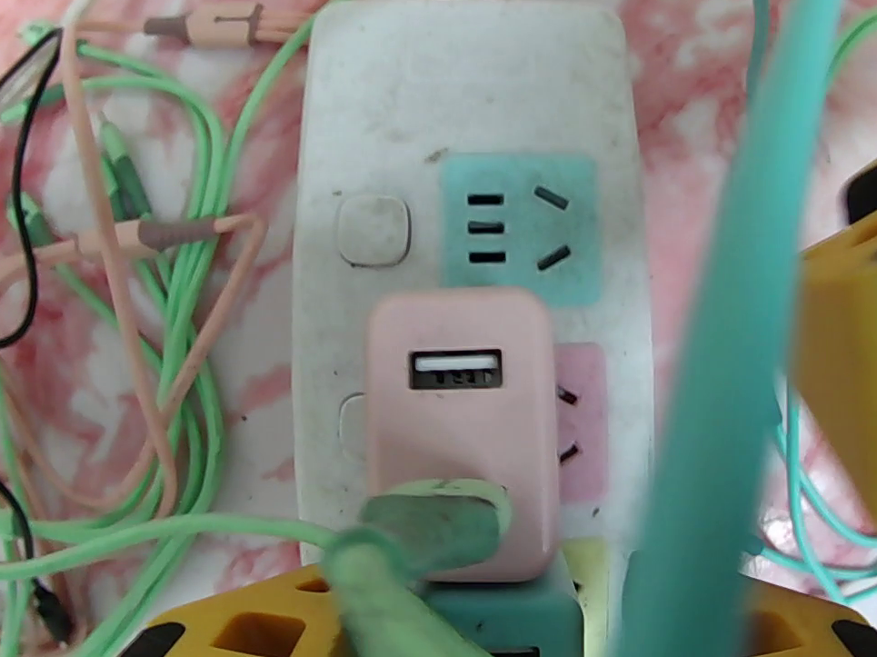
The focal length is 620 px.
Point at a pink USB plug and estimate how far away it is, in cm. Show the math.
Position in the image: (463, 426)
Endpoints: (366, 437), (558, 433)
Size in the image = sqrt((558 - 366)^2 + (437 - 433)^2) = 192 px
Physical size: about 2.5 cm
Depth = focal length * physical size / size in the image = 620 * 2.5 / 192 = 8.1 cm
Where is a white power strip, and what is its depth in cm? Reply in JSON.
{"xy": [465, 83], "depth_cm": 13.6}
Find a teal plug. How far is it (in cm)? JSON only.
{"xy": [493, 628], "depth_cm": 7.4}
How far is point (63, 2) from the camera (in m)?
0.163
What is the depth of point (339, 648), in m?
0.063
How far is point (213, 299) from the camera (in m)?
0.152
